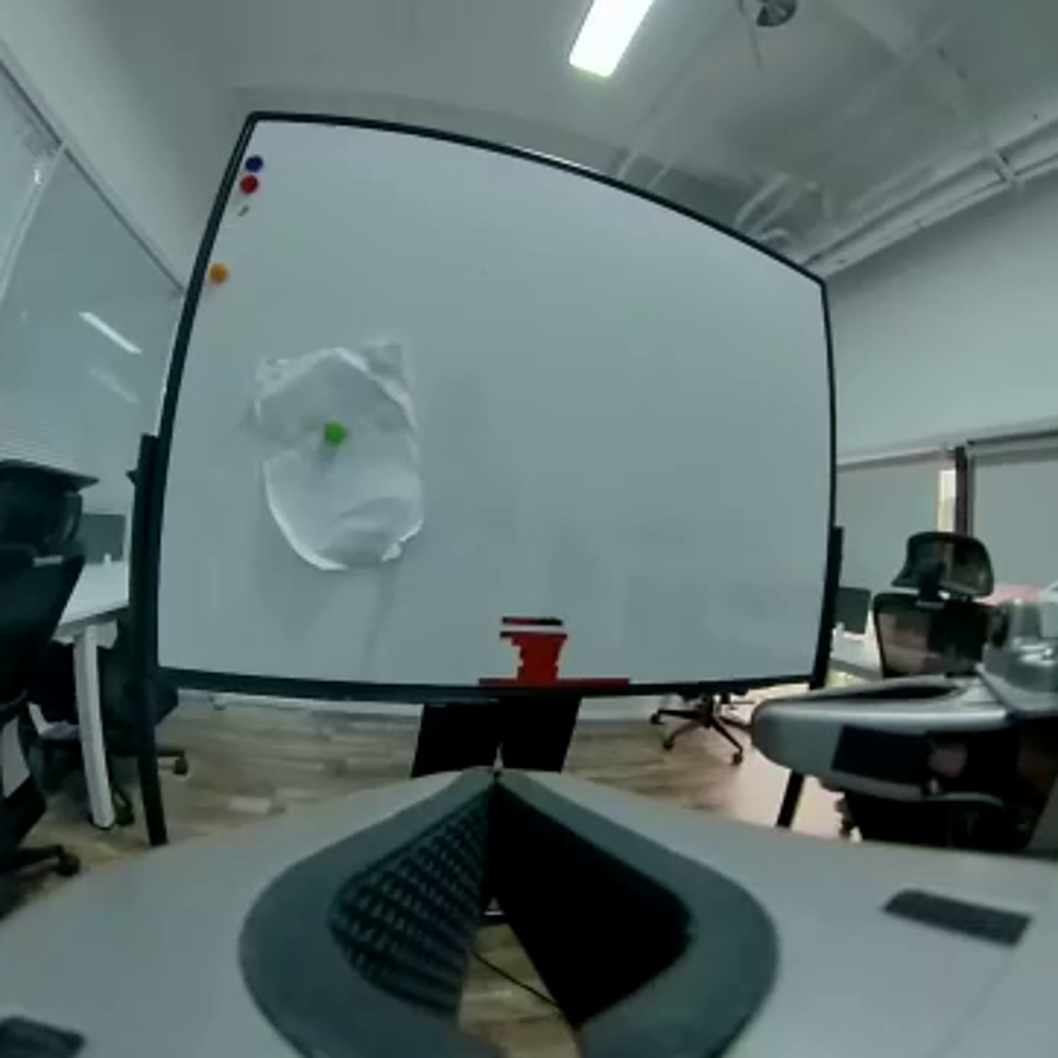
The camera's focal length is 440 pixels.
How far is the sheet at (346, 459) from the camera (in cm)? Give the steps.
Physical span ≈ 21.6 cm
Endpoints: (263, 479), (419, 443)
Apparent span = √((419 - 263)² + (479 - 443)²) = 160 px
Distance from the camera = focal length × physical span / apparent span = 440 × 21.6 / 160 = 59.4 cm
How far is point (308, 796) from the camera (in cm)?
157.6
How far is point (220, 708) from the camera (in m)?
2.244
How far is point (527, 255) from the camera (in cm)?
61.4
